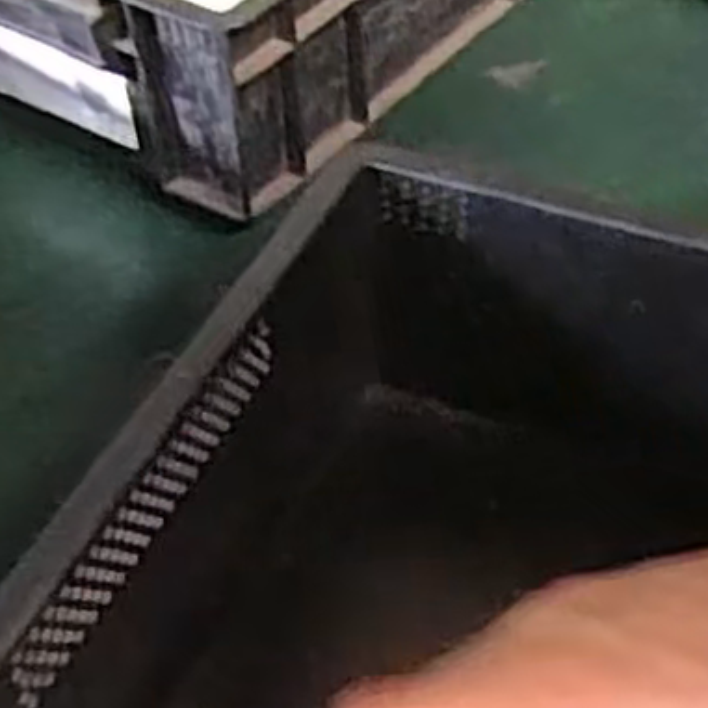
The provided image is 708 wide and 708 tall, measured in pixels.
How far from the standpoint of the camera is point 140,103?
2.089 feet

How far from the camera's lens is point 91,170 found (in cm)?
67.3

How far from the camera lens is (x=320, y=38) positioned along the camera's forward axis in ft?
2.051

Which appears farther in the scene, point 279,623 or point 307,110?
point 307,110

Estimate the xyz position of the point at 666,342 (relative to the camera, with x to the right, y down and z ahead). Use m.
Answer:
(0.117, -0.004, 0.503)

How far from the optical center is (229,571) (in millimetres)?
503

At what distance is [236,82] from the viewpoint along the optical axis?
0.582 meters

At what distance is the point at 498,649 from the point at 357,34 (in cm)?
42.7

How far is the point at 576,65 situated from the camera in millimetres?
737

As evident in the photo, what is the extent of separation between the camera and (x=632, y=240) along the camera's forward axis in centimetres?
47.4

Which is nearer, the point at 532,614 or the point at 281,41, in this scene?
the point at 532,614

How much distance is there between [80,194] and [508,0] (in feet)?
0.861

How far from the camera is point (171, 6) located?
1.843 feet

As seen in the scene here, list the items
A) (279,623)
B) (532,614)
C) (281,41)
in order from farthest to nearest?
(281,41) > (279,623) > (532,614)

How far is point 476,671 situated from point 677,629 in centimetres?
4.2

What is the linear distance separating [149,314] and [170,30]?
0.414 feet

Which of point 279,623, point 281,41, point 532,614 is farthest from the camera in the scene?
point 281,41

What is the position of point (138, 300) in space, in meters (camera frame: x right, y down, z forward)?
(-0.097, -0.025, 0.628)

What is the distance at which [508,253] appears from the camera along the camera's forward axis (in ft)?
1.649

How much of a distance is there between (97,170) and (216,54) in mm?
128

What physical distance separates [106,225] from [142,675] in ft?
0.801

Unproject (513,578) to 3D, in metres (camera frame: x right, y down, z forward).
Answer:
(0.062, 0.086, 0.529)
